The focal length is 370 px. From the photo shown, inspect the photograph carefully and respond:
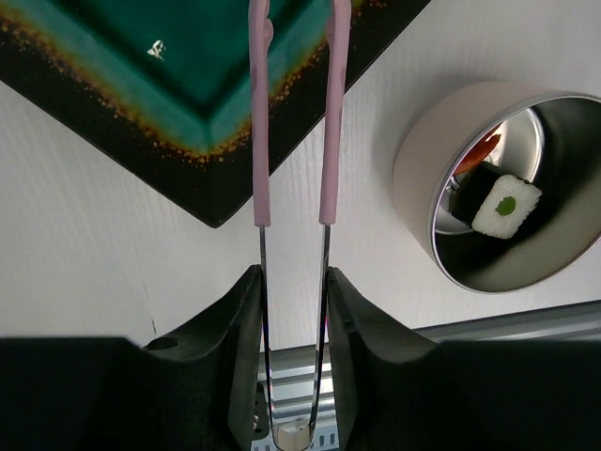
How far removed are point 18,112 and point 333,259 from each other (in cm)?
20.7

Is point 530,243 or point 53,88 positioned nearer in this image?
point 53,88

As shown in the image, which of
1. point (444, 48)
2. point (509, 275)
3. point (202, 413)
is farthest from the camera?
point (509, 275)

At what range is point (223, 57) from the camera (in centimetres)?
18.5

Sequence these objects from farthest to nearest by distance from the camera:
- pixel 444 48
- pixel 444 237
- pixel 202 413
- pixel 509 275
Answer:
pixel 444 237 → pixel 509 275 → pixel 444 48 → pixel 202 413

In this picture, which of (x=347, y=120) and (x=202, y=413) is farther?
(x=347, y=120)

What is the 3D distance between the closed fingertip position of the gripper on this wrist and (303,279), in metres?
0.124

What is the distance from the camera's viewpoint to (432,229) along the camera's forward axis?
18.9 cm

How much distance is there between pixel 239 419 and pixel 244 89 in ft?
0.521

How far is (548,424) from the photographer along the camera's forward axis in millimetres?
30

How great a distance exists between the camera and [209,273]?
10.10 inches

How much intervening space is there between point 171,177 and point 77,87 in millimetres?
58

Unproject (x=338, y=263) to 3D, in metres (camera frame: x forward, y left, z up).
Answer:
(0.270, -0.027, -0.025)

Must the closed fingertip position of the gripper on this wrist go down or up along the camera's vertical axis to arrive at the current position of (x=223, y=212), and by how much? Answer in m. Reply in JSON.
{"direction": "up", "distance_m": 0.028}

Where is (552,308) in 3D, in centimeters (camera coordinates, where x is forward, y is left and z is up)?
(33.6, -23.3, -7.4)

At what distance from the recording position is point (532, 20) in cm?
20.9

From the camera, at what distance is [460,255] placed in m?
0.252

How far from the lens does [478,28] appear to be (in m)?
0.207

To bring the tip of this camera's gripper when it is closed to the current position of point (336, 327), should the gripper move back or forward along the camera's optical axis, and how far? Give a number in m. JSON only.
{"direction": "back", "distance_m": 0.041}

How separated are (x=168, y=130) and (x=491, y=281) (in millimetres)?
209

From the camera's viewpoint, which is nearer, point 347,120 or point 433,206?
point 433,206

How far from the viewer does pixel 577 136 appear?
0.700 feet

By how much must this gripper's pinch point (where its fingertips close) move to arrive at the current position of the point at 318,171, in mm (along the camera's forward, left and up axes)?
(84, -13, 56)

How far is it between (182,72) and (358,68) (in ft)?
0.292

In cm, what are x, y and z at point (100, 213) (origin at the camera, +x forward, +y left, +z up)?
(22.3, 12.4, 0.9)

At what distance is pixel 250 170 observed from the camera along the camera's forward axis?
20.1 cm

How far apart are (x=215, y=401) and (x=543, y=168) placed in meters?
0.262
